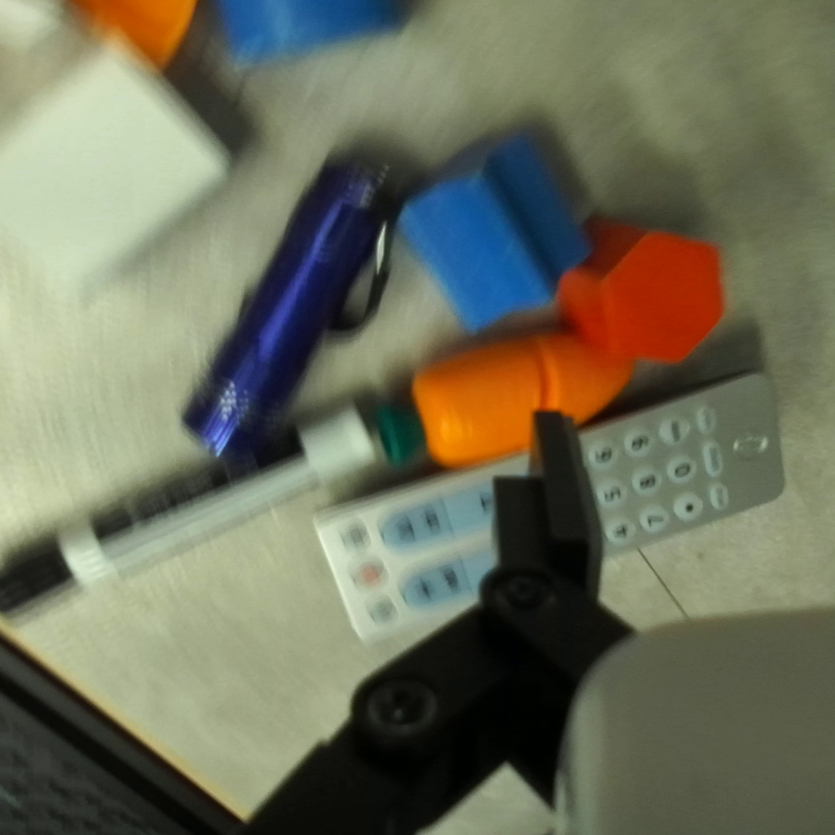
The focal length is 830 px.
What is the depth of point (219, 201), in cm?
22.9
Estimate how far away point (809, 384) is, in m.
0.30
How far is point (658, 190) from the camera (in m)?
0.26
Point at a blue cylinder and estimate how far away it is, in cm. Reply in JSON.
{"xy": [236, 410], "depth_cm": 22.3}
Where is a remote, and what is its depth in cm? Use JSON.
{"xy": [684, 465], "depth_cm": 26.7}
